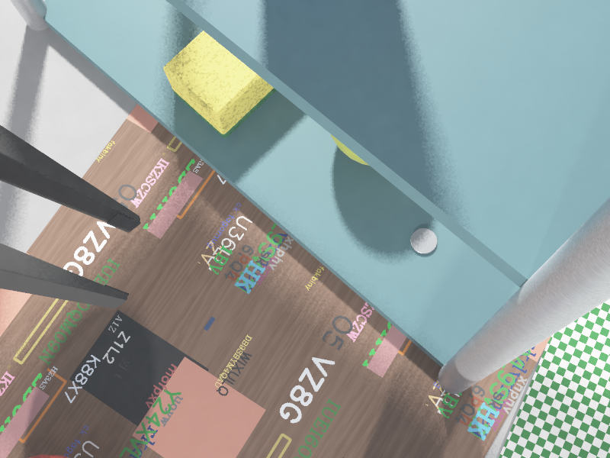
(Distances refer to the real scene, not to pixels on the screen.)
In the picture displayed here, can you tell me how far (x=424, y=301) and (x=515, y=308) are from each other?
239 millimetres

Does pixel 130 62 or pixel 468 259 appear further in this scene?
pixel 130 62

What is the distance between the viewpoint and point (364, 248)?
536 mm

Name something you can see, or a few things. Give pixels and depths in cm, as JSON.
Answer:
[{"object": "coin", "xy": [423, 240], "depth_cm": 53.3}]

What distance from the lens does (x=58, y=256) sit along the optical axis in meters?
0.559

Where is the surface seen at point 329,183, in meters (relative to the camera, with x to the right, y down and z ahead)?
(0.017, -0.032, 0.551)

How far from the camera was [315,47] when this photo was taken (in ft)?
1.012

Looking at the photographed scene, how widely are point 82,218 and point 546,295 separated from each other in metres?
0.401

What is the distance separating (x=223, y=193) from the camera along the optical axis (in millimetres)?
567

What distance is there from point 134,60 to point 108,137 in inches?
2.42

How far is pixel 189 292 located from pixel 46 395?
11.9 centimetres

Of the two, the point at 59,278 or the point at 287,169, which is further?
the point at 287,169

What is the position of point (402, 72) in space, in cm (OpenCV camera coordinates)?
(3.8, -6.2, 30.3)

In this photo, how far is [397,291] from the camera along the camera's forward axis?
0.526 metres

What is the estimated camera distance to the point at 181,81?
537 mm

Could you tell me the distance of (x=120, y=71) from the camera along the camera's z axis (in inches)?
23.07

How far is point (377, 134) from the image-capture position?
296 millimetres

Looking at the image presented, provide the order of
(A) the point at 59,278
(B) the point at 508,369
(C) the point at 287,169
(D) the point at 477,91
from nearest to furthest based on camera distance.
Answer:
1. (D) the point at 477,91
2. (A) the point at 59,278
3. (B) the point at 508,369
4. (C) the point at 287,169
